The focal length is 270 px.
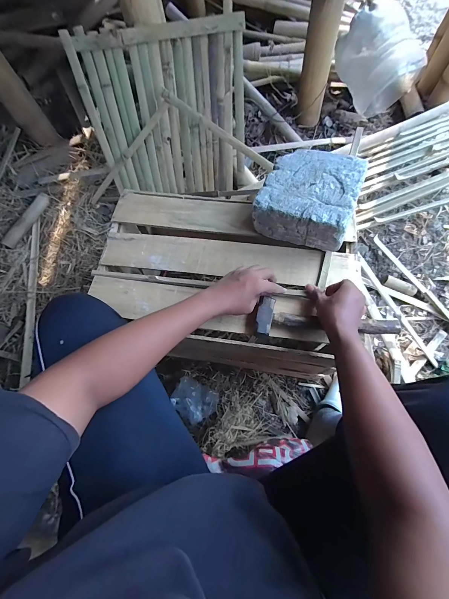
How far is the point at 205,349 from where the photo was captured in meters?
0.859

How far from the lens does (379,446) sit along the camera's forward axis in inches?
11.86

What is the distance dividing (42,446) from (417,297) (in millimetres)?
1043

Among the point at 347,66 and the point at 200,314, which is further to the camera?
the point at 347,66

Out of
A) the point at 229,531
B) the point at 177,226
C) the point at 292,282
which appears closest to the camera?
the point at 229,531

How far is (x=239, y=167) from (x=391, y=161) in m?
0.536

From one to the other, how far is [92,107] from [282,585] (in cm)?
113.6

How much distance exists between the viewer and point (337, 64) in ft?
3.475

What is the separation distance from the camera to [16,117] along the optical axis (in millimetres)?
1022

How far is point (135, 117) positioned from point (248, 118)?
1.736 feet

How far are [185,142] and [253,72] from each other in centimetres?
52.0

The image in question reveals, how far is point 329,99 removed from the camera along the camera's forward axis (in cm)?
114.8

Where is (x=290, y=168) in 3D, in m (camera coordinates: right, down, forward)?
(0.142, -0.283, 0.584)

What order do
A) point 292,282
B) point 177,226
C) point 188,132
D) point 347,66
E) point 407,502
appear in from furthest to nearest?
1. point 347,66
2. point 188,132
3. point 177,226
4. point 292,282
5. point 407,502

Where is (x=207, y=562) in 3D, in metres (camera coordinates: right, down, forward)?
(-0.017, 0.262, 0.269)

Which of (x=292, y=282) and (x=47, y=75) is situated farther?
(x=47, y=75)

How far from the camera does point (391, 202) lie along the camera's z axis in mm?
860

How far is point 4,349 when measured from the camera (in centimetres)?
89.2

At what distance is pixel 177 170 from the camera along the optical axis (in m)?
0.975

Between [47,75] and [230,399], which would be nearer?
[230,399]

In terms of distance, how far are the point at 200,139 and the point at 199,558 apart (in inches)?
39.70

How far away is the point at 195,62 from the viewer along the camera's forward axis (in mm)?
770

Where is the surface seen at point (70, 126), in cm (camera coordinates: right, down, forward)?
(-70.6, -79.2, 124.1)
